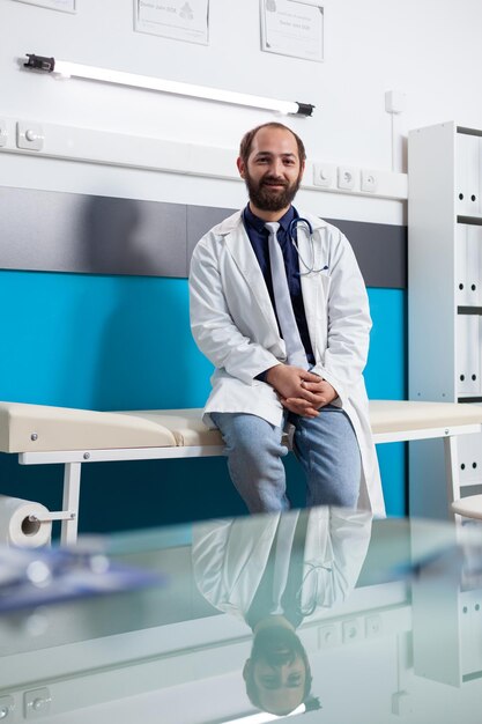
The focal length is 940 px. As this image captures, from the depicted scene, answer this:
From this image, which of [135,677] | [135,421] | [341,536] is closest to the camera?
[135,677]

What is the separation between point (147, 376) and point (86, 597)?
8.11 ft

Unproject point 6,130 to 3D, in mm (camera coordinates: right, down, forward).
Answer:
(-666, -658, 2678)

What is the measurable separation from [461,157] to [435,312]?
571 millimetres

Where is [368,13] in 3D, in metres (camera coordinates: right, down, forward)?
(0.48, -1.31, 3.54)

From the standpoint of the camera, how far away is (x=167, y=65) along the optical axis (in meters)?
3.05

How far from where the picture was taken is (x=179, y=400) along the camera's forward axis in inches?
120

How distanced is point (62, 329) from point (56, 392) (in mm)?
190

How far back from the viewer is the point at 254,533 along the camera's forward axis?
688 millimetres

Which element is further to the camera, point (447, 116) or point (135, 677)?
point (447, 116)

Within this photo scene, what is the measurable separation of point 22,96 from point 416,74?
1630mm

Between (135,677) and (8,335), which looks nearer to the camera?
(135,677)

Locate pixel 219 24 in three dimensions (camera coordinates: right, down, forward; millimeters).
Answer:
(-74, -1129, 3158)

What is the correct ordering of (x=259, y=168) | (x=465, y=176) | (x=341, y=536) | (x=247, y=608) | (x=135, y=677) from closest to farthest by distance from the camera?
(x=135, y=677)
(x=247, y=608)
(x=341, y=536)
(x=259, y=168)
(x=465, y=176)

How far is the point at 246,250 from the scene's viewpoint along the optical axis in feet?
8.79

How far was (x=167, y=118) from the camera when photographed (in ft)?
10.0

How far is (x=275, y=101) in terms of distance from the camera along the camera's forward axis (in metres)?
3.24

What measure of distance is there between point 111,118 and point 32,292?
0.62 m

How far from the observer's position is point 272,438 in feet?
7.91

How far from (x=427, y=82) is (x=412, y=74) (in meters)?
0.08

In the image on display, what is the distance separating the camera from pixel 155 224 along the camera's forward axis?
9.78 feet

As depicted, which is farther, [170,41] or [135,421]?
[170,41]

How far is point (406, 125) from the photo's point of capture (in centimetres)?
362
